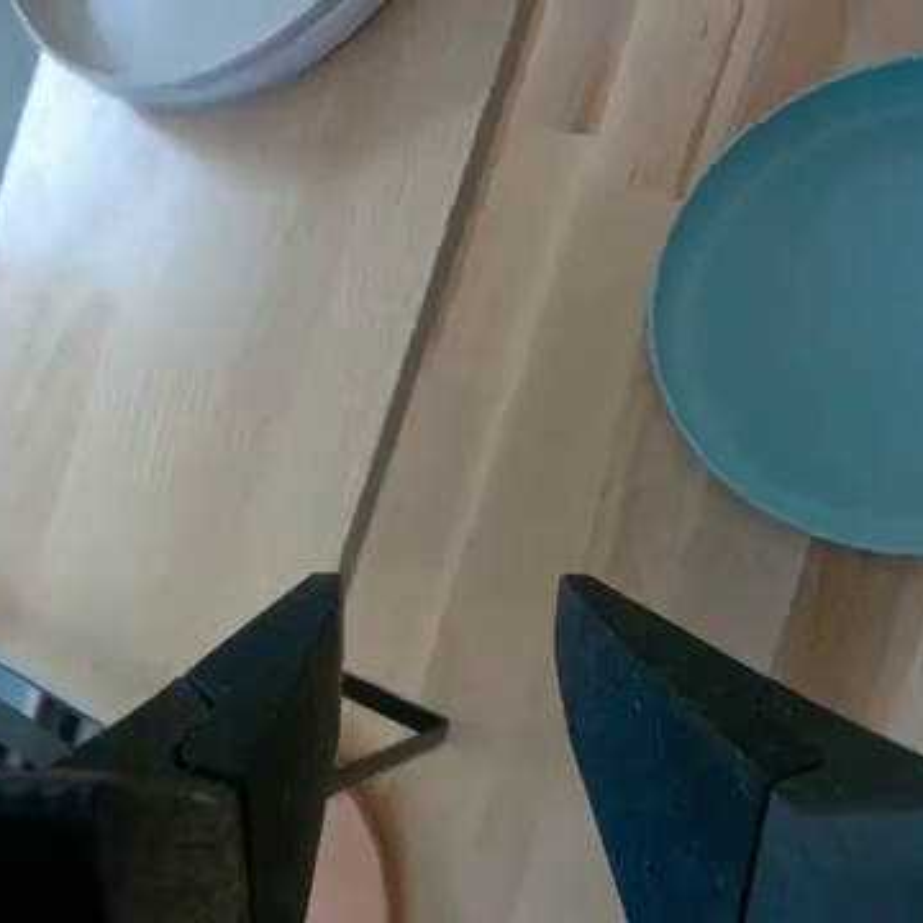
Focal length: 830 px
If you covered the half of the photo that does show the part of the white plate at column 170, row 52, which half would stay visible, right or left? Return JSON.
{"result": "right"}

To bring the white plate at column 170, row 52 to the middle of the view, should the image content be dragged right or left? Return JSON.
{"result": "right"}

